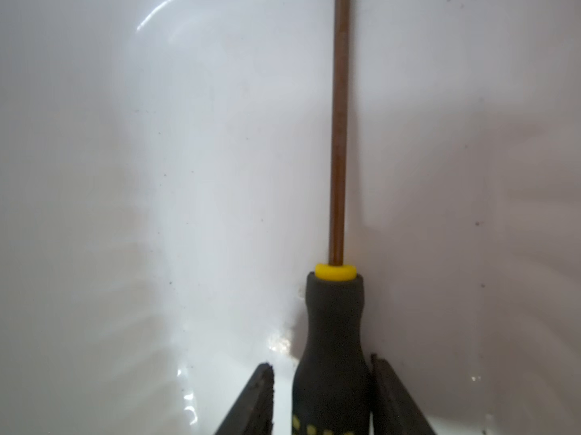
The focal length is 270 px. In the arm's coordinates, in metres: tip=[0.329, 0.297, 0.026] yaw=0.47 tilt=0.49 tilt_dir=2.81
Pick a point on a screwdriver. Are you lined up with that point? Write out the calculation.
Screwdriver: pixel (331, 350)
Spot straight below the gripper: (316, 384)
Offset right in the picture: about 0.007 m
Offset up in the picture: about 0.017 m
Picture right, in the arm's axes = (cos(yaw), sin(yaw)) = (cos(0.47), sin(0.47)) = (0.892, 0.453)
Picture up, in the arm's axes = (-sin(yaw), cos(yaw)) = (-0.453, 0.892)
Move = offset right * picture right + offset up * picture up = 0.007 * (0.892, 0.453) + 0.017 * (-0.453, 0.892) = (-0.001, 0.018) m
Target = tip + move = (0.329, 0.297) + (-0.001, 0.018) = (0.328, 0.315) m
Length of the move = sqrt((-0.001)^2 + 0.018^2) = 0.018 m
Lined up (within 0.02 m)? 0.018 < 0.02, so yes
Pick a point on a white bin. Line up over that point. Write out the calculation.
White bin: pixel (98, 204)
Spot straight below the gripper: (316, 384)
Offset right in the picture: about -0.075 m
Offset up in the picture: about 0.058 m
Picture right, in the arm's axes = (cos(yaw), sin(yaw)) = (cos(0.47), sin(0.47)) = (0.892, 0.453)
Picture up, in the arm's axes = (-sin(yaw), cos(yaw)) = (-0.453, 0.892)
Move = offset right * picture right + offset up * picture up = -0.075 * (0.892, 0.453) + 0.058 * (-0.453, 0.892) = (-0.093, 0.018) m
Target = tip + move = (0.329, 0.297) + (-0.093, 0.018) = (0.236, 0.315) m
Length of the move = sqrt((-0.093)^2 + 0.018^2) = 0.095 m
Lined up to begin with (within 0.02 m)? 0.095 >= 0.02, so no
